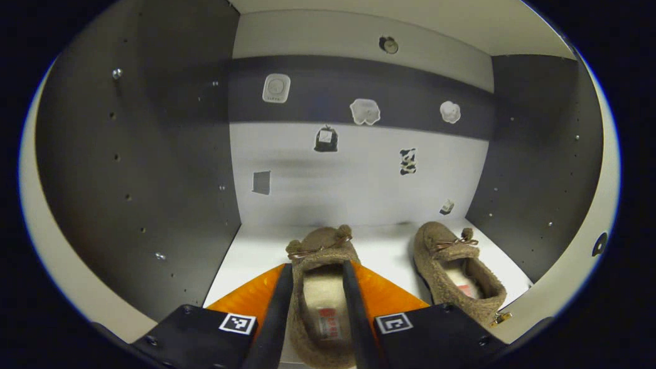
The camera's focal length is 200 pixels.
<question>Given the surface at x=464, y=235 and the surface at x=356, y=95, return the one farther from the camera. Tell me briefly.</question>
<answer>The surface at x=356, y=95 is more distant.</answer>
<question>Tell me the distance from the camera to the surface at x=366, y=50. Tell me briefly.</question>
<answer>Roughly 28.6 cm.</answer>
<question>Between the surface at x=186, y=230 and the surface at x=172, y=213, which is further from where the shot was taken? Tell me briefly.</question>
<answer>My answer is the surface at x=186, y=230.</answer>
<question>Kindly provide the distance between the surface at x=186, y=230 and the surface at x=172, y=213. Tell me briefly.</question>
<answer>It's about 3.6 cm.</answer>
